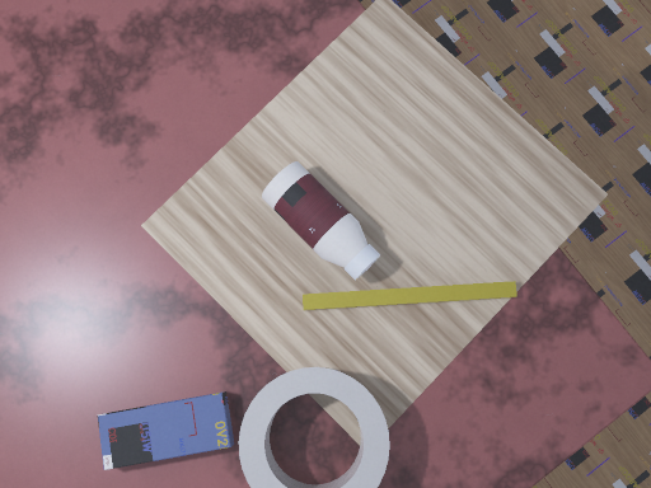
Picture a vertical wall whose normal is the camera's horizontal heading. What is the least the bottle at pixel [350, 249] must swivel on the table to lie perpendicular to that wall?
44°
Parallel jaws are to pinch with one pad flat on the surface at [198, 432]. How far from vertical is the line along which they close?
0°
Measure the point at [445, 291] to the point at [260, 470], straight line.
210 mm
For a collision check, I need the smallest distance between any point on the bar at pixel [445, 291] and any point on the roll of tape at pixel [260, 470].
48 mm
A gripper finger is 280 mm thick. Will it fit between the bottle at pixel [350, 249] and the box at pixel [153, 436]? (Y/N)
N
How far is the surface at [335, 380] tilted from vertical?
90°
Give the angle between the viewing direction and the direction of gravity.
10°
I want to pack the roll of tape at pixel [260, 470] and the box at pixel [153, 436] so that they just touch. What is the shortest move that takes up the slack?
10 mm
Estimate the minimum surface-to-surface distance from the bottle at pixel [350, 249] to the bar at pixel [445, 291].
11 mm
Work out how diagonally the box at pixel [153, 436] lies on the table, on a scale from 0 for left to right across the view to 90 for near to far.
10°
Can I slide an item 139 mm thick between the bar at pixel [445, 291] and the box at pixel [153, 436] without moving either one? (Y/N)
N
